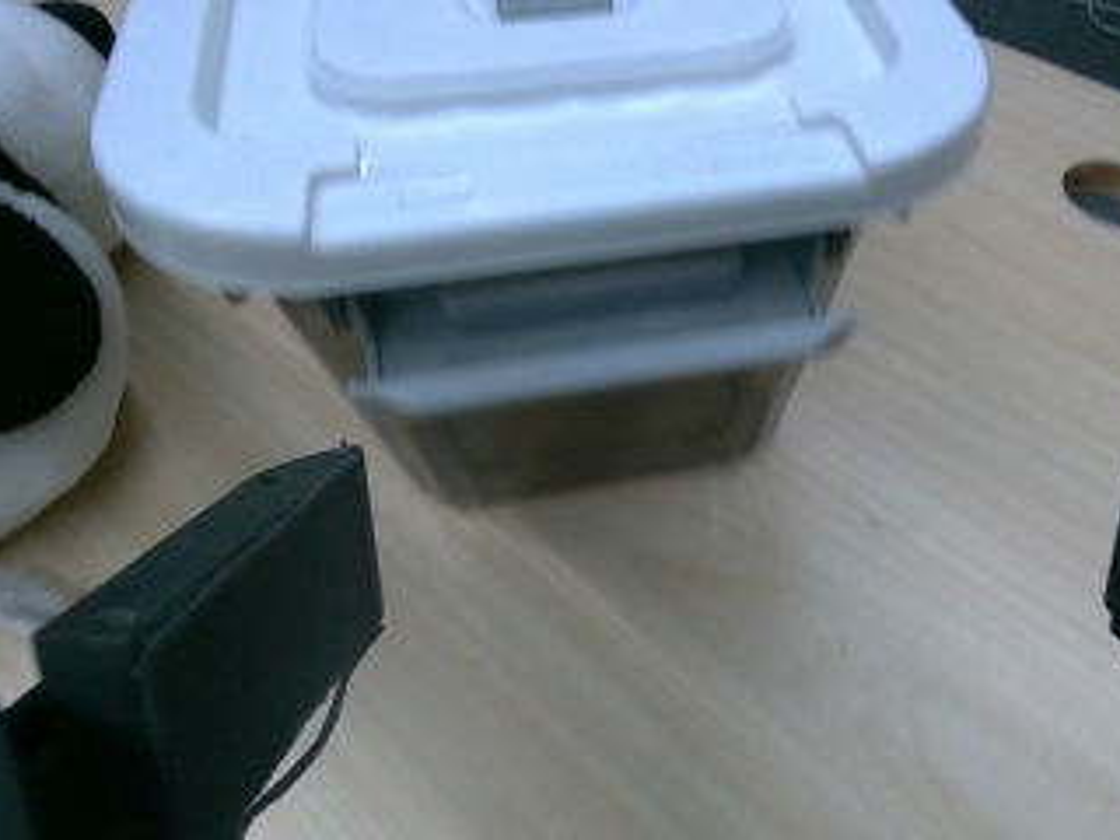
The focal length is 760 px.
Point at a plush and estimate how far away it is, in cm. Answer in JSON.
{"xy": [29, 299], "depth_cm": 19.7}
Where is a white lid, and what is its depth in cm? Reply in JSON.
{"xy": [708, 148], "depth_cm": 14.3}
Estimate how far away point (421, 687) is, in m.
0.21
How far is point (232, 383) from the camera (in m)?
0.27
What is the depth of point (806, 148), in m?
0.14
